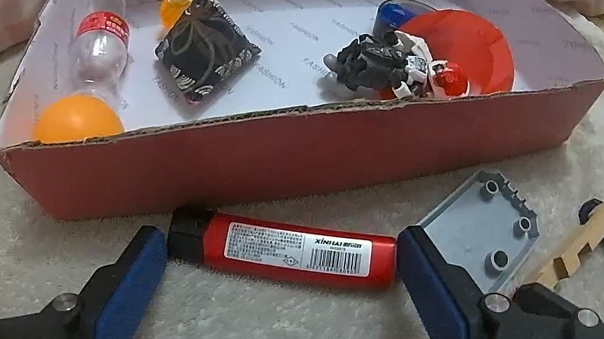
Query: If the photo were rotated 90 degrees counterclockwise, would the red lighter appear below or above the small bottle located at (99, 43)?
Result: Above.
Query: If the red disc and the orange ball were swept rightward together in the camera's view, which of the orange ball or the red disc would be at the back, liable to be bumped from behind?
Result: The orange ball.
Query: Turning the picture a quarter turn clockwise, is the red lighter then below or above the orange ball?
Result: Below.
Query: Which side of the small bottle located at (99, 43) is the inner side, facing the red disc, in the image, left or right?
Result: Right.
